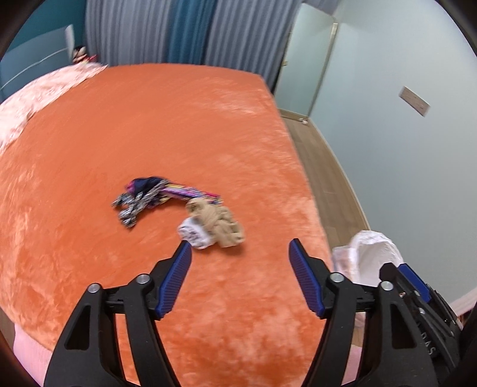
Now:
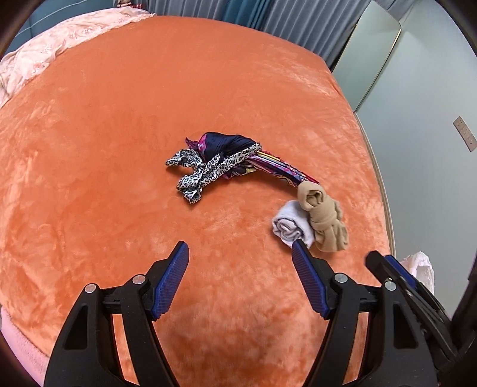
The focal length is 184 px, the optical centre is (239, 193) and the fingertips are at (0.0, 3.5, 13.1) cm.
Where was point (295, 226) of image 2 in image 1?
[191, 231]
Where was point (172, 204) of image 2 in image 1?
[118, 230]
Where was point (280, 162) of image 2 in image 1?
[184, 188]
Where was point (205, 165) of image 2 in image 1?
[134, 201]
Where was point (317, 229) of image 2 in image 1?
[207, 230]
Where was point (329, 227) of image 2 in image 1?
[213, 227]
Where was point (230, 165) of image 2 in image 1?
[149, 198]
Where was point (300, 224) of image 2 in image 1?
[195, 229]
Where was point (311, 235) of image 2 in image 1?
[207, 236]
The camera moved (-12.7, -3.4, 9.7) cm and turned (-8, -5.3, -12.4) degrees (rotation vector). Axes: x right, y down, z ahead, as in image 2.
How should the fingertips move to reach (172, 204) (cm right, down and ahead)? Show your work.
Same point in image 1: (118, 230)
Lens distortion: too large to triangulate
Estimated depth: about 22.5 cm
Right of the camera: about -8.6 cm
Down from the camera: about 1.4 cm
From the fingertips = (right, down, depth) - fingertips = (-8.6, 1.4, 22.5) - (0.0, 3.5, 13.1) = (-8.6, -2.1, 9.4) cm
Between the fingers? no
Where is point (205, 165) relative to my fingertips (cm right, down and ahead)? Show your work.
Same point in image 1: (134, 201)
Lens distortion: too large to triangulate
Estimated depth: about 23.5 cm
Right of the camera = (x - centre x) * depth / focal length = (205 - 239) * 23.5 / 184 = -4.3 cm
Down from the camera = (y - centre y) * depth / focal length = (165 - 193) * 23.5 / 184 = -3.6 cm
From the fingertips = (right, down, depth) - fingertips = (-4.3, -3.6, 23.5) - (0.0, 3.5, 13.1) = (-4.3, -7.1, 10.4) cm
Between the fingers? no
